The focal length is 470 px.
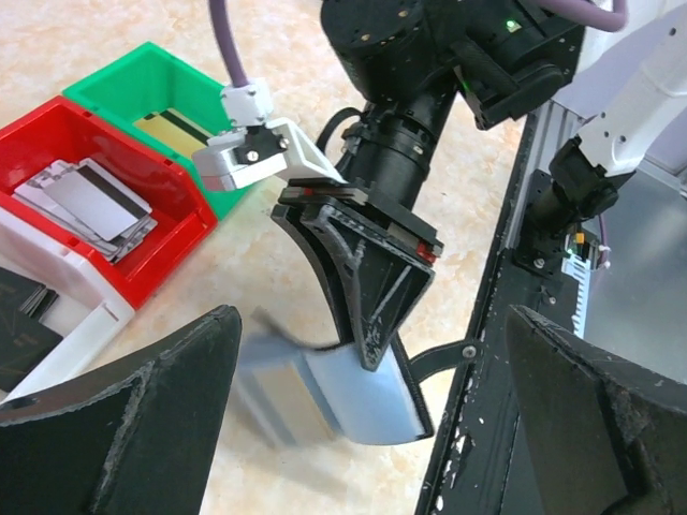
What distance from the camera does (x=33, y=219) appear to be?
0.379m

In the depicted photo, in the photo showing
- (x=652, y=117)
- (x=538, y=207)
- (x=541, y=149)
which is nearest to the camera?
(x=652, y=117)

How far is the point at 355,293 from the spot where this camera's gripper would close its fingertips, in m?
0.139

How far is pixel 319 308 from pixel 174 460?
390mm

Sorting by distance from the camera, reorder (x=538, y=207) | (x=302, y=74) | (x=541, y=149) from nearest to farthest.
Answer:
1. (x=538, y=207)
2. (x=302, y=74)
3. (x=541, y=149)

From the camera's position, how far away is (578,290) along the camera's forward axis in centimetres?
59.9

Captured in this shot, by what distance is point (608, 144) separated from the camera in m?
0.494

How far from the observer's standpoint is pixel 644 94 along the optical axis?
1.459ft

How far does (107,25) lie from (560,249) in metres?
0.677

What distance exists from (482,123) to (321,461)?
0.315 meters

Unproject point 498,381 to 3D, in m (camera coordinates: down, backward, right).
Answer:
(0.137, -0.500, 0.171)

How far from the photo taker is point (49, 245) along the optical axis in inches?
14.62

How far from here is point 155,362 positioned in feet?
0.325

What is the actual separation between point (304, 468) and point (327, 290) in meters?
0.188

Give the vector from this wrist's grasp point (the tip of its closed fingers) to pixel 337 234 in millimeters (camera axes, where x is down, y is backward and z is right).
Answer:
(-32, -114, -12)

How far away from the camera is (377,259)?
29.4 centimetres

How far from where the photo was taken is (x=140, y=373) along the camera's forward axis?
0.092m

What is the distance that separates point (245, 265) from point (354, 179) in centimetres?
23.9

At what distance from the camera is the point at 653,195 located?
0.763 m

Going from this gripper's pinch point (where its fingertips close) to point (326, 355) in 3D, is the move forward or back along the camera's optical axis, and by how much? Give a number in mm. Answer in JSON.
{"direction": "forward", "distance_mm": 171}

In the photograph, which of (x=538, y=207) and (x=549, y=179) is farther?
(x=549, y=179)

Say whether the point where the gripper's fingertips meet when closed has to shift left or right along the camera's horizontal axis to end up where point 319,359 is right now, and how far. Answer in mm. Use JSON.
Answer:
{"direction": "left", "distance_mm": 26}

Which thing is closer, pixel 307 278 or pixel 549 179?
pixel 307 278

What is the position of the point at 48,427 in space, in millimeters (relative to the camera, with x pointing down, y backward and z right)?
(23, -65, -40)

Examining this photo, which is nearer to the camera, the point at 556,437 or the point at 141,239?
the point at 556,437

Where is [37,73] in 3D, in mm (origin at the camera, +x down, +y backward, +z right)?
(-213, -554, -354)
